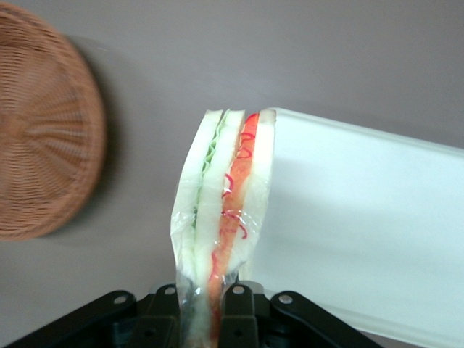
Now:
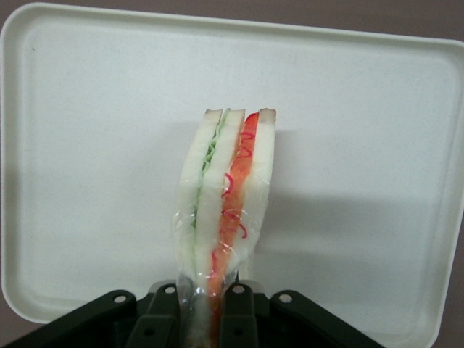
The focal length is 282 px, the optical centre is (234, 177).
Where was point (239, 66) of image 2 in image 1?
[394, 159]
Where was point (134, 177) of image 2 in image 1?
[312, 216]
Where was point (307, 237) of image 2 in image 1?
[415, 269]
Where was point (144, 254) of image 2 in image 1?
[308, 264]
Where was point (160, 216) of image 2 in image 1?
[323, 242]
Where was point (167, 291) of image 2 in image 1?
on the gripper
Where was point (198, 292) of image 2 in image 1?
moved
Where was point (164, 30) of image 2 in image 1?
[351, 130]
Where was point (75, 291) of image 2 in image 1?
[257, 280]
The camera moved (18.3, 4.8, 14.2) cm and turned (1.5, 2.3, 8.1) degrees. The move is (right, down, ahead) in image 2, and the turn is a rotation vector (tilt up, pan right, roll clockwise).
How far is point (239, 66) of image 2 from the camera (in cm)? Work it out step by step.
Match in image 1: (394, 159)
Lens distortion: small
With the camera's turn undone = (394, 159) rotated by (-1.5, -2.3, -8.1) degrees = (376, 146)
Shift in x = 376 - 239 = 137 px
Pixels from centre = 376 - 234 = 142 px
Depth = (focal length * move right - pixels from centre * move ahead) / shift = (282 * 18.3 - 142 * 14.2) / 137 = (5160.6 - 2016.4) / 137 = 3144.2 / 137 = 23.0 cm
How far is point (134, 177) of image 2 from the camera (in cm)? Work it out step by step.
Match in image 1: (312, 216)
Lens distortion: small
With the camera's turn undone = (312, 216) rotated by (-1.5, -2.3, -8.1) degrees = (305, 213)
Shift in x = 305 - 134 = 171 px
Pixels from centre = 305 - 234 = 71 px
Depth = (focal length * move right - pixels from centre * move ahead) / shift = (282 * 18.3 - 71 * 14.2) / 171 = (5160.6 - 1008.2) / 171 = 4152.4 / 171 = 24.3 cm
